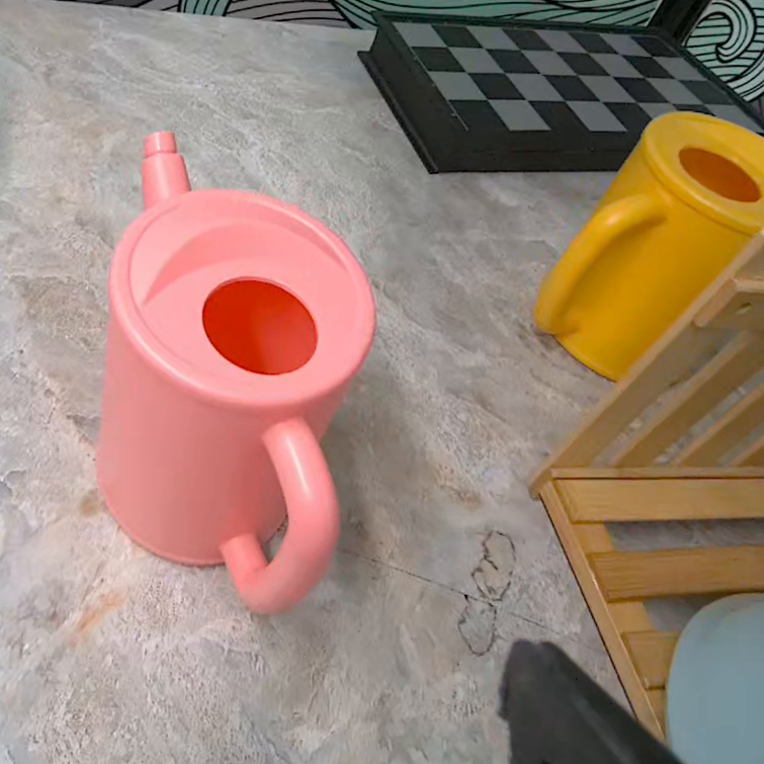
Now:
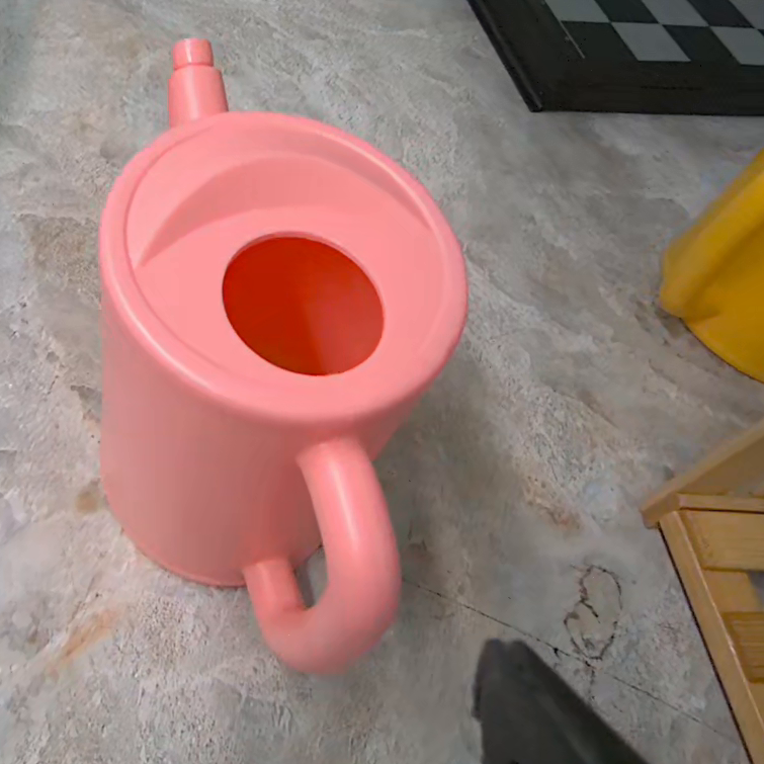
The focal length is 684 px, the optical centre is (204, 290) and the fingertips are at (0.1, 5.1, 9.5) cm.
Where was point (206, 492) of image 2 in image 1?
[193, 474]
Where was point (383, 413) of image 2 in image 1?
[321, 398]
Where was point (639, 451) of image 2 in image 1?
[524, 441]
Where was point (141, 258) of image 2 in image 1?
[143, 297]
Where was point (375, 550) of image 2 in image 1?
[322, 502]
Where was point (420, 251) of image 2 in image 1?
[341, 287]
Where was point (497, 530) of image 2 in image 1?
[417, 509]
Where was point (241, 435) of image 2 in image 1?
[221, 423]
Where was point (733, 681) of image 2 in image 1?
[596, 605]
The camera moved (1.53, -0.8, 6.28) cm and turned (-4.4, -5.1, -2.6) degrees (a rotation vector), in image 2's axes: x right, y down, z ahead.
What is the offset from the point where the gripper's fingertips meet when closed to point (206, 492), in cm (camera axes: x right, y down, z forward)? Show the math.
Match in image 1: (193, 474)
Lens distortion: small
With the camera's turn undone = (193, 474) rotated by (4.4, 5.1, 2.6) degrees = (247, 420)
Disparity in y = 420 − 492 = -72 px
Pixels from centre = 420 − 290 = 130 px
Depth = (focal length × move down − pixels from centre × move ahead) ÷ disparity = (684 × (-0.8) − 130 × 6.28) ÷ (-72) = (-547.2 − 816.4) ÷ (-72) = -1363.6 ÷ (-72) = 18.9 cm
Right of the camera ≈ 0.1 cm
Down from the camera ≈ 5.2 cm
Offset = (right, down, depth) − fingertips = (0.1, 5.2, 18.9) − (0.1, 5.1, 9.5) = (0.0, 0.1, 9.4) cm
If I closed now, would that point be between the fingertips? no
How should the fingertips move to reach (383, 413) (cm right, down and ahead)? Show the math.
Match in image 1: (321, 398)
Lens distortion: small
With the camera's turn undone = (321, 398) rotated by (4.4, 5.1, 2.6) degrees = (379, 353)
Disparity in y = 353 − 413 = -60 px
Pixels from centre = 353 − 290 = 63 px
Depth = (focal length × move down − pixels from centre × move ahead) ÷ disparity = (684 × (-0.8) − 63 × 6.28) ÷ (-60) = (-547.2 − 395.64) ÷ (-60) = -942.84 ÷ (-60) = 15.7 cm
Right of the camera ≈ 4.1 cm
Down from the camera ≈ 2.6 cm
Offset = (right, down, depth) − fingertips = (4.1, 2.6, 15.7) − (0.1, 5.1, 9.5) = (4.0, -2.5, 6.2) cm
If I closed now, would that point be between the fingertips? no
